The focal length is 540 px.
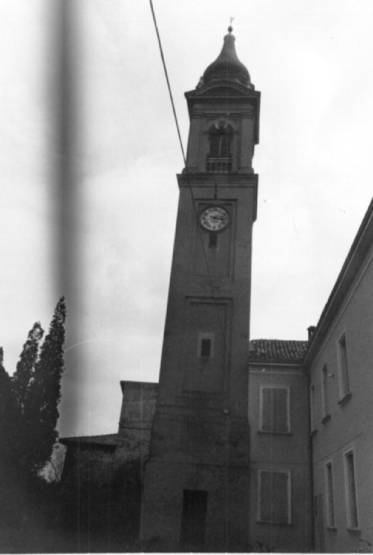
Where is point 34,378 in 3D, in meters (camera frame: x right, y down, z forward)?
(-6.41, 4.25, 22.56)

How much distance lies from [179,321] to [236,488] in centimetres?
664

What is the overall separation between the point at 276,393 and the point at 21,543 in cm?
997

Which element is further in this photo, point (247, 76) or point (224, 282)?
point (247, 76)

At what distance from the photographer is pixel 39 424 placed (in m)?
22.2

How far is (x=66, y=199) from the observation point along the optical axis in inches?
368

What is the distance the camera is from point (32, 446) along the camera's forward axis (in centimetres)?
2220

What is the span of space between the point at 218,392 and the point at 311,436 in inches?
148

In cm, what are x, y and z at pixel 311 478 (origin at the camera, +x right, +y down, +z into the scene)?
(431, 692, 1848)

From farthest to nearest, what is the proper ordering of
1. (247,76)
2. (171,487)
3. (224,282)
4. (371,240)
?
(247,76) > (224,282) > (171,487) > (371,240)

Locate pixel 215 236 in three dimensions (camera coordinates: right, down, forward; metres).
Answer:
(1.28, -1.80, 23.36)

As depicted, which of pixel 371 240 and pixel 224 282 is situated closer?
pixel 371 240

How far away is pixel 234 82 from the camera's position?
26.6 meters

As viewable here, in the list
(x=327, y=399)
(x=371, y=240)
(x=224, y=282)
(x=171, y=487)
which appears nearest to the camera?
(x=371, y=240)

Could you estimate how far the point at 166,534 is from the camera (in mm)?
18125

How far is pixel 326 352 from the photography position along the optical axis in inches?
635

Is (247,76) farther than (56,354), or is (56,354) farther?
(247,76)

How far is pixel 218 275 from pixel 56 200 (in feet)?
45.2

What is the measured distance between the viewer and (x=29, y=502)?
70.8 feet

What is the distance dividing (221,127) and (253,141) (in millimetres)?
1731

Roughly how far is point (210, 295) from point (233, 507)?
8.03 m

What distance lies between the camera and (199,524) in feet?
62.0

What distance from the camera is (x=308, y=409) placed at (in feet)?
64.1
